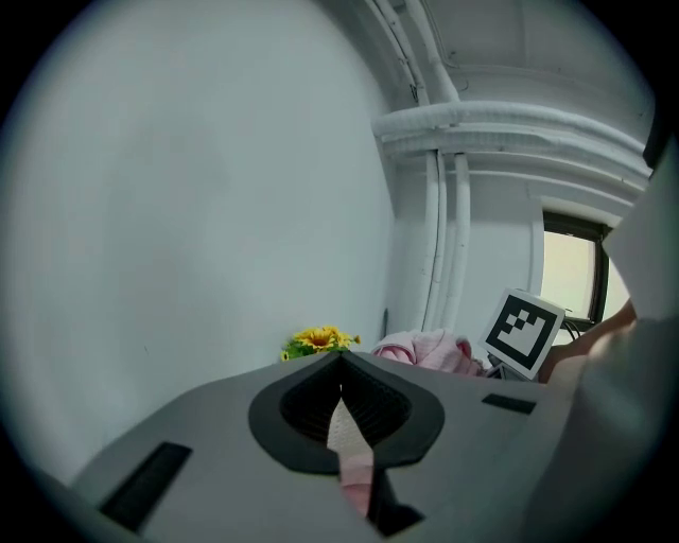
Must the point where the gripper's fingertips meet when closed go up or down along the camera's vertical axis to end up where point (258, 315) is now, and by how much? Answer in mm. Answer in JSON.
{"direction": "down", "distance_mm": 63}

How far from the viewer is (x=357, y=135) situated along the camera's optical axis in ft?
2.223

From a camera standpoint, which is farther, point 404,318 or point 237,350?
point 404,318

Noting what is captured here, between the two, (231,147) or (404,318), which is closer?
(231,147)

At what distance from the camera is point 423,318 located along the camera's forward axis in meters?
0.943

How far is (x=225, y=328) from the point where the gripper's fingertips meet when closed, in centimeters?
36.2

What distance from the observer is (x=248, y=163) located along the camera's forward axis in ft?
1.046

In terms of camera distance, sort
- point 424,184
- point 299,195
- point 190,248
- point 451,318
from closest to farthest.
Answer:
1. point 190,248
2. point 299,195
3. point 451,318
4. point 424,184

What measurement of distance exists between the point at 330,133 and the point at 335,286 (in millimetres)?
645

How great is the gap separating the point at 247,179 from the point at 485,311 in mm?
1502

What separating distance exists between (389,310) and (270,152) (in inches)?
50.95

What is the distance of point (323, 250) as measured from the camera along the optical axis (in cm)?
58.8

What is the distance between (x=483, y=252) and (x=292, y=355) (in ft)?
4.402

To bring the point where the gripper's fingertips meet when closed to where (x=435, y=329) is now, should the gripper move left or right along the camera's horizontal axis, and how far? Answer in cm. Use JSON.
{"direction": "right", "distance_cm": 61.2}

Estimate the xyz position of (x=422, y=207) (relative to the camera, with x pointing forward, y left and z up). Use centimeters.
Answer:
(113.8, -65.9, 51.8)

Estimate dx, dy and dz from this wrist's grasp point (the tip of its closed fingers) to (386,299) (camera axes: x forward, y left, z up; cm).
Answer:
(118.1, -38.2, -17.3)

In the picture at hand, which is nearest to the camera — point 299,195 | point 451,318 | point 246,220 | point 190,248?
point 190,248

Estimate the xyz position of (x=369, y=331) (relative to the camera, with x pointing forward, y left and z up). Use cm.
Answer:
(107.5, -21.0, -41.4)

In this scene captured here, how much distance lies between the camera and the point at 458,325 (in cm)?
100.2

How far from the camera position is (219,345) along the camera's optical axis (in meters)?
0.310

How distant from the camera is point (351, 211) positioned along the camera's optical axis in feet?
2.342

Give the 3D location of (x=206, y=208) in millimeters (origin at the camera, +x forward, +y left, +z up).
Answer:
(265, 279, 134)

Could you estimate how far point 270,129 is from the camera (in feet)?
1.105

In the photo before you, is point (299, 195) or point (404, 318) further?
point (404, 318)

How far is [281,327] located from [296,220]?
33.3cm

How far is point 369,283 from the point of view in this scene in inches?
37.89

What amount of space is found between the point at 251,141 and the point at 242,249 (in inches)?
11.04
